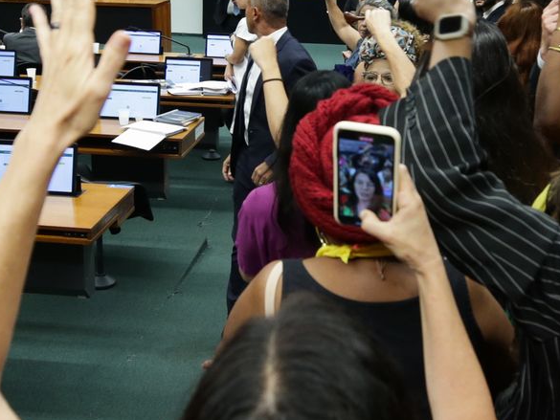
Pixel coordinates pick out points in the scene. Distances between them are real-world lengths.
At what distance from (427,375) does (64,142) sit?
511 millimetres

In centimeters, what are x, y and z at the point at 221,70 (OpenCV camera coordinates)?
(-53, -134, 875)

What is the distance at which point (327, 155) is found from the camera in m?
1.56

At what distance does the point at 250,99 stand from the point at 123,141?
1793mm

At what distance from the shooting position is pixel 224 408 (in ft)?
2.38

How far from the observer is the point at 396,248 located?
115 cm

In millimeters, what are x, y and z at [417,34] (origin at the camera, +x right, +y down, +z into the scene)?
(652, -821, 4122)

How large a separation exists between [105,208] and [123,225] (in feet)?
6.05

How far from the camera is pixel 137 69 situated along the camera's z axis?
25.9 ft

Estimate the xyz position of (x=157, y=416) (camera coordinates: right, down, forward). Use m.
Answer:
(-0.52, 0.90, 3.91)

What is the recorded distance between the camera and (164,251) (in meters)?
5.88

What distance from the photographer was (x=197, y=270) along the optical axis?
5.58m

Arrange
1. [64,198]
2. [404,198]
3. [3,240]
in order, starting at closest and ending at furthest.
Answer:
[3,240]
[404,198]
[64,198]

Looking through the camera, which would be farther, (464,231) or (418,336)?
(418,336)

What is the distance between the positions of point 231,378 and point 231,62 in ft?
18.5

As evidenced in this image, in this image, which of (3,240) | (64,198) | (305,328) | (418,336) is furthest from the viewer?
(64,198)

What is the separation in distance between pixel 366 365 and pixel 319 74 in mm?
2210

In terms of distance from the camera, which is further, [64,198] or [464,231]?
[64,198]

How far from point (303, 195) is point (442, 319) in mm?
522

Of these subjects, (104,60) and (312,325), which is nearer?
(312,325)

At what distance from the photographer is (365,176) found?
1345 millimetres

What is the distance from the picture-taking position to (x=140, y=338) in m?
4.67

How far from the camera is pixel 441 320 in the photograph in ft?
3.62
